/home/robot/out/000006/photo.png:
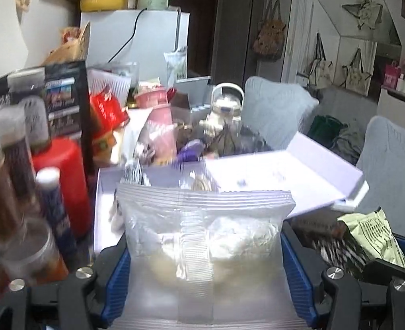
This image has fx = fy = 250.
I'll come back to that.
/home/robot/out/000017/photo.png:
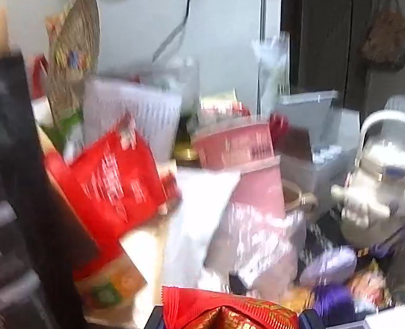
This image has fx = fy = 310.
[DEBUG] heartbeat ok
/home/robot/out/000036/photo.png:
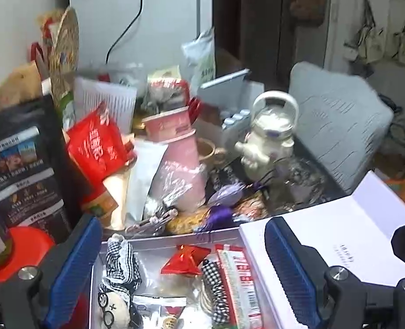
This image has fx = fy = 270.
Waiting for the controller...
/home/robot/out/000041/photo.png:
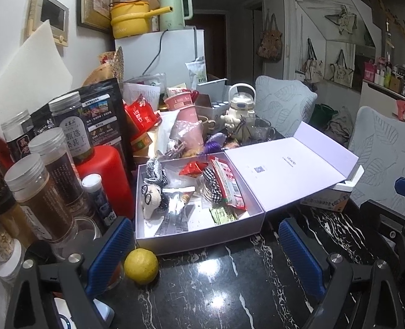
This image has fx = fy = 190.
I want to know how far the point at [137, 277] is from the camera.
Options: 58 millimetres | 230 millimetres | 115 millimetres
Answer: 230 millimetres
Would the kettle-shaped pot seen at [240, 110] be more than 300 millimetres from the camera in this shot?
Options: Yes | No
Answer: Yes
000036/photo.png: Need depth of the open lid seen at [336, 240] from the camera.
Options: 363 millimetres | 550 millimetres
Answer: 363 millimetres
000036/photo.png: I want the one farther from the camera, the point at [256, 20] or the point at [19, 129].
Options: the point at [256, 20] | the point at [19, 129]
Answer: the point at [256, 20]
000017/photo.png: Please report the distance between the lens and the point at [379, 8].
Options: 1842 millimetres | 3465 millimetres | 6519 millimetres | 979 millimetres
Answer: 1842 millimetres
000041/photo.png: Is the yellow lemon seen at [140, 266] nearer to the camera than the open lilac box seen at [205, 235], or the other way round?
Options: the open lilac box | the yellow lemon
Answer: the yellow lemon
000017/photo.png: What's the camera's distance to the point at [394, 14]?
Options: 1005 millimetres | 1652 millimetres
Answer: 1652 millimetres
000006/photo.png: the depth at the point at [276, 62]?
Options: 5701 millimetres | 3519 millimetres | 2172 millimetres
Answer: 2172 millimetres
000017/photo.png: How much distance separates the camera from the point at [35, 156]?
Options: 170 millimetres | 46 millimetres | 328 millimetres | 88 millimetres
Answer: 170 millimetres
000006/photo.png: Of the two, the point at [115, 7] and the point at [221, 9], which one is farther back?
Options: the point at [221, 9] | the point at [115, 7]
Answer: the point at [221, 9]
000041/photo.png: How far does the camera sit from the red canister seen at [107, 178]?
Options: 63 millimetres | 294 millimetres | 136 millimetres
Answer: 294 millimetres
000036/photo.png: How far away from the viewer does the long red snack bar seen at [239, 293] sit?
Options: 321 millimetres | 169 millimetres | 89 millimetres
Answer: 321 millimetres
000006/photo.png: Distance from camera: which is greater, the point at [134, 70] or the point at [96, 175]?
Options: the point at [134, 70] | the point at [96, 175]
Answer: the point at [134, 70]
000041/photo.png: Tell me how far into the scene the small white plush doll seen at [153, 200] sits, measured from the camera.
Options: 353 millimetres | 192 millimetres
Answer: 353 millimetres
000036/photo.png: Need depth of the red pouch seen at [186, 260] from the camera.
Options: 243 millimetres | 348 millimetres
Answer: 348 millimetres
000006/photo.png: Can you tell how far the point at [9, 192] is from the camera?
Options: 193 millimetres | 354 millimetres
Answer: 193 millimetres
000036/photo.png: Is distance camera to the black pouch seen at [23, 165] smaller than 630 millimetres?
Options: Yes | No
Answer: Yes
